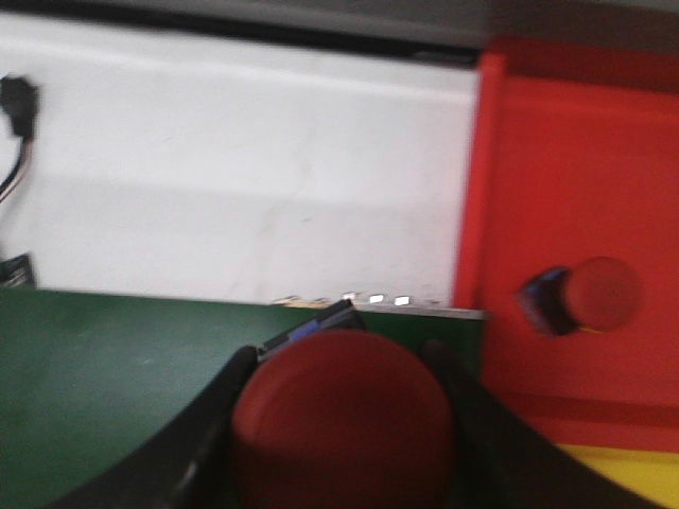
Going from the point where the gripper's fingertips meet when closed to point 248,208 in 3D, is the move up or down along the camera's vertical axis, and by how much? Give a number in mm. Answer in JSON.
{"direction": "up", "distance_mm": 54}

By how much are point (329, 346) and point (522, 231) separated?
28.3cm

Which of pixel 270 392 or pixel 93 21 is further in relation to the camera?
pixel 93 21

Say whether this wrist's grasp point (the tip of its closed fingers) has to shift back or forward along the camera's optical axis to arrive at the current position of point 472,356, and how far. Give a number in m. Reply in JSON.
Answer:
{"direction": "forward", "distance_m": 0.146}

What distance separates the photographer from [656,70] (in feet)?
1.09

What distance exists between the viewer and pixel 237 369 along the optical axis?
0.326 feet

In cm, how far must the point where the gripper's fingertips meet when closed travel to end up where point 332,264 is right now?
22.0

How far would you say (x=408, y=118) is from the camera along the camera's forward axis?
0.36 meters

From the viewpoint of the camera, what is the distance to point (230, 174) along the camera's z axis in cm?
34.6

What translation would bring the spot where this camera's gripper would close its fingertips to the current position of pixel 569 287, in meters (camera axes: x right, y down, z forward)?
(0.114, -0.009, 0.148)

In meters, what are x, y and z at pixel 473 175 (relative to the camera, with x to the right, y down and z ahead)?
(0.083, -0.041, 0.318)

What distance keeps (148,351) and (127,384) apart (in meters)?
0.02

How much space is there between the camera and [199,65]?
359 mm

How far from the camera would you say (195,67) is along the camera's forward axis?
359 mm

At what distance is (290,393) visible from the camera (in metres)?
0.08

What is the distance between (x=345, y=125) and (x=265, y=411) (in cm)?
29.2

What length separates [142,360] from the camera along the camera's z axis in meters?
0.26

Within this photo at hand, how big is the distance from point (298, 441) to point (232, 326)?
0.19m

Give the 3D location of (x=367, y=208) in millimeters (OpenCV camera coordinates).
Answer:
(21, -22, 345)

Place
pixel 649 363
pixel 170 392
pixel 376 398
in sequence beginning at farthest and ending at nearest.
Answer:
pixel 649 363, pixel 170 392, pixel 376 398

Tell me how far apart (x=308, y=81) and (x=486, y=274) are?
17.6cm

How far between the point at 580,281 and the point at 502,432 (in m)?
0.21

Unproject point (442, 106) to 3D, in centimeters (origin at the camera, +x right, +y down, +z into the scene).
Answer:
(7.3, -9.3, 36.0)

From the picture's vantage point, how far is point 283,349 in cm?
9.2

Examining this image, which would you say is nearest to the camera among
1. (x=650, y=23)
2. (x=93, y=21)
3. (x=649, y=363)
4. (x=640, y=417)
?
(x=650, y=23)

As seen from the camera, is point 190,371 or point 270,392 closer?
point 270,392

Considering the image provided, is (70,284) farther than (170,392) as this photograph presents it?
Yes
